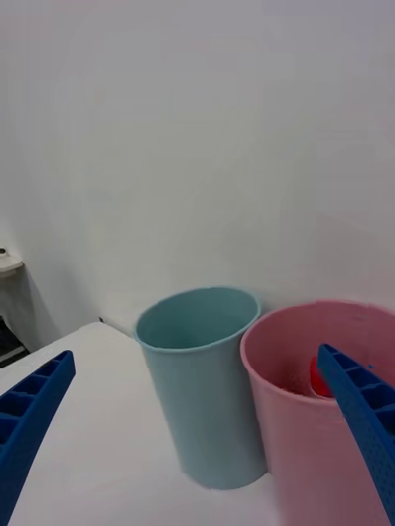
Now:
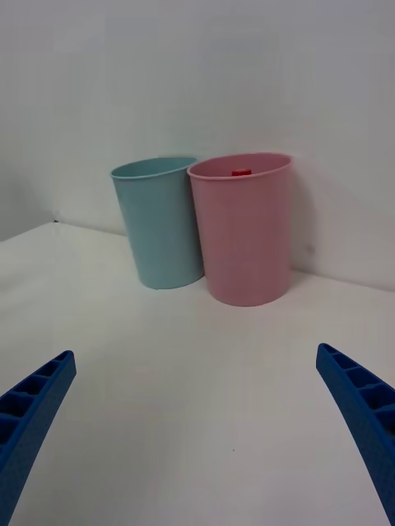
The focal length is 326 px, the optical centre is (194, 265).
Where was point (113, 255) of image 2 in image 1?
[153, 393]
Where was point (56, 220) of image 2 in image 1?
[101, 319]
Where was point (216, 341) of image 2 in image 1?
out of view
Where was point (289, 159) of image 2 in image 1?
out of view
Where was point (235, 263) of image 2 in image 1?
[325, 513]
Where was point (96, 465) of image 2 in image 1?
out of view
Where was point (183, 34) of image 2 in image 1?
[235, 137]
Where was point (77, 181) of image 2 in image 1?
[121, 286]
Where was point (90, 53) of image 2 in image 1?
[128, 158]
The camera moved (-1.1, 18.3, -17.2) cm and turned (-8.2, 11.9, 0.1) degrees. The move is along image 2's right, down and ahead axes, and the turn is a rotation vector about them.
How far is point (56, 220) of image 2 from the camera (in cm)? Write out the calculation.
In image 1: (101, 319)
Lens distortion: small
With the camera's turn undone = (101, 319) rotated by (8.2, -11.9, -0.1) degrees = (24, 275)
Disparity in y = 275 - 220 = 55 px
Pixels from centre = 275 - 265 = 10 px
Depth = (focal length · move down - pixels from centre · move ahead) / disparity = (326 · 18.3 - 10 · (-17.2)) / 55 = (5965.8 - (-172)) / 55 = 6137.8 / 55 = 111.6 cm
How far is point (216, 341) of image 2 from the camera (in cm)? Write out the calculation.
In image 1: out of view, so can't triangulate
Depth ≈ 47.9 cm
